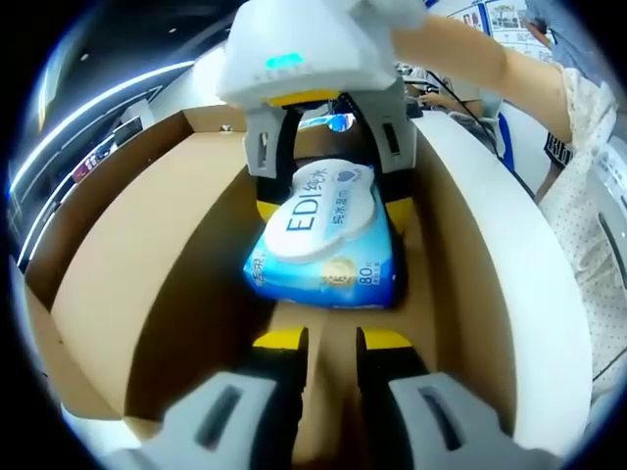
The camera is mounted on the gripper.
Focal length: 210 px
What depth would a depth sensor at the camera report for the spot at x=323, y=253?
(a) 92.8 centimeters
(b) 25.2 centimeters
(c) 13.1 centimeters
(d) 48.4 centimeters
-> c
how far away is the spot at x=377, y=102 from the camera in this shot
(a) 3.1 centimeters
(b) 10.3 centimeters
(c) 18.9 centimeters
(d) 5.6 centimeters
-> b
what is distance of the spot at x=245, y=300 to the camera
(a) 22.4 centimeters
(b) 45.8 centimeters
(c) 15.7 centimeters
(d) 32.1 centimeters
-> c
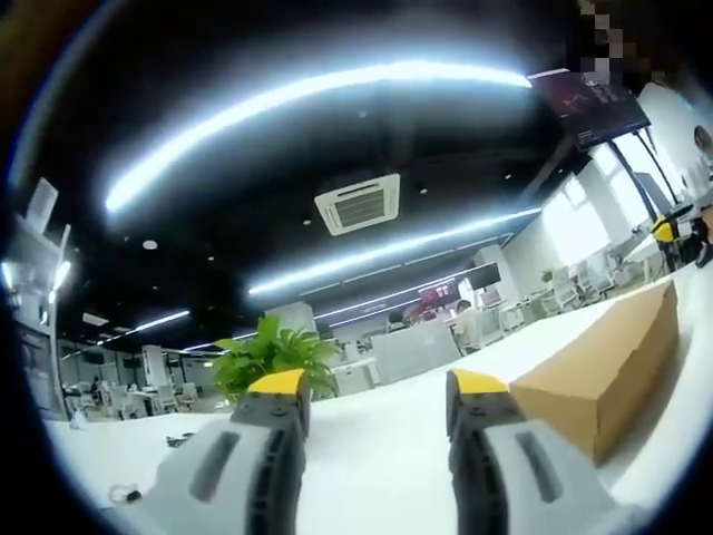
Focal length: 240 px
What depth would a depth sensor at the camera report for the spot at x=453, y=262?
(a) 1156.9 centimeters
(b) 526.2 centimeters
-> b
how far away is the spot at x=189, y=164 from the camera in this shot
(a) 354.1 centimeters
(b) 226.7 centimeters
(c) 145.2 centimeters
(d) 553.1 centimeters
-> c
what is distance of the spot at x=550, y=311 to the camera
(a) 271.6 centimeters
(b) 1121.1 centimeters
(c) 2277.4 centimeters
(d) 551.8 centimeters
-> a
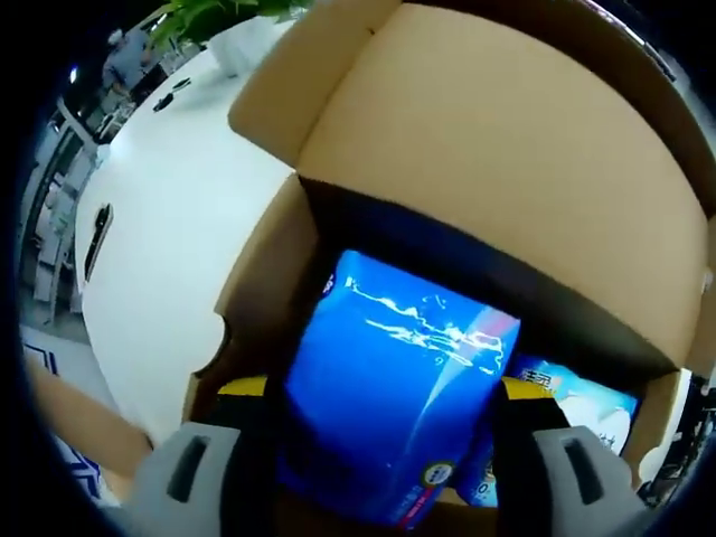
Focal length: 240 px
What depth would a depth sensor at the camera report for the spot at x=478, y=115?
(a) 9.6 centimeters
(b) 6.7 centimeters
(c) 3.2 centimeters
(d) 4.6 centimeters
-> b
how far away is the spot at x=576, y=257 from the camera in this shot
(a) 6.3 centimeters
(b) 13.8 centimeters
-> a
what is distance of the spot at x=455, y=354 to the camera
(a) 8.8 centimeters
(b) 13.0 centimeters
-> a
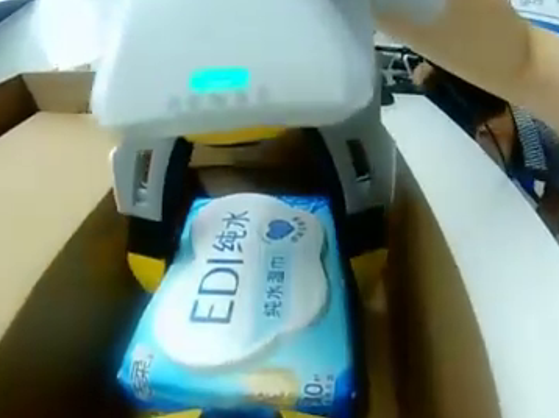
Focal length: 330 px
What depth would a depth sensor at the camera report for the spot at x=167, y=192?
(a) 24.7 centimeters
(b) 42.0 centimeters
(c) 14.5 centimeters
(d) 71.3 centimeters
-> c
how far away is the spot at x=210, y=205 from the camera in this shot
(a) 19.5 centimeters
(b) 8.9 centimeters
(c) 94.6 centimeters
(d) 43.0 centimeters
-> a
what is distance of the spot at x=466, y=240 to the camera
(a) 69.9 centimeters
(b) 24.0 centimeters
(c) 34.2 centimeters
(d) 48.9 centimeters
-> b
